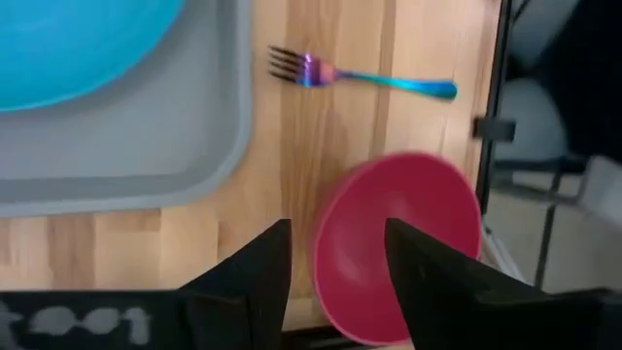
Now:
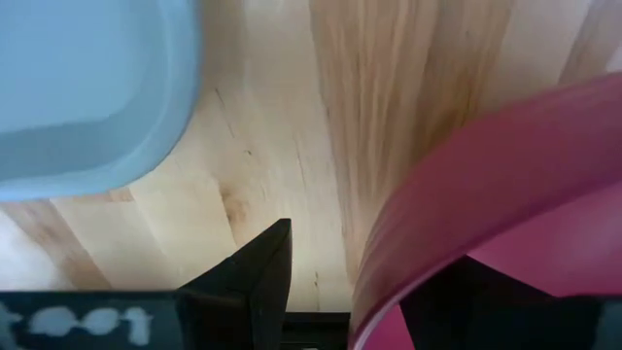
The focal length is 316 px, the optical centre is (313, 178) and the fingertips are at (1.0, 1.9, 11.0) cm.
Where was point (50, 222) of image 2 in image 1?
[81, 247]
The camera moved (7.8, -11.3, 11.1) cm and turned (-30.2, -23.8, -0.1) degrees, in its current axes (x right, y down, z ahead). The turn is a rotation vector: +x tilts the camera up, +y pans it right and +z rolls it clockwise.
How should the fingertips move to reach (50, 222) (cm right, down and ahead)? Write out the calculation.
In image 1: (81, 247)
Lens distortion: small
Corrected for the turn = (81, 247) rotated by (30.2, 23.8, 0.1) degrees = (242, 76)
Parallax in x = 242 - 50 = 192 px
Pixels from centre = 242 - 313 = -71 px
Depth = (focal length * move right - pixels from centre * move ahead) / parallax = (316 * 7.8 - (-71) * 11.1) / 192 = (2464.8 - (-788.1)) / 192 = 3252.9 / 192 = 16.9 cm
Right of the camera ≈ -14.3 cm
Down from the camera ≈ 2.4 cm
From the fingertips = (right, down, depth) - fingertips = (-14.3, 2.4, 16.9) - (1.0, 1.9, 11.0) = (-15.3, 0.5, 5.9) cm
If I closed now, would that point be between the fingertips? no
